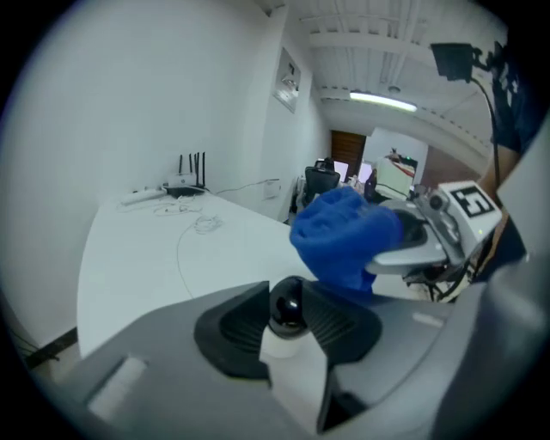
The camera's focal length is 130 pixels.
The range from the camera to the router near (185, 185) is 0.549 m.
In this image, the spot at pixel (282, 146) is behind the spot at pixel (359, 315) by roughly 1.211 m.
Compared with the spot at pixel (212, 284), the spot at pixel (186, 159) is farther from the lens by 0.490 m.
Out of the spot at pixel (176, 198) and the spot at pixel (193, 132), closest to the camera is the spot at pixel (176, 198).
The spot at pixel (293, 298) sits 0.103 m from the camera.
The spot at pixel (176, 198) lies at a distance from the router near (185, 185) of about 0.081 m.
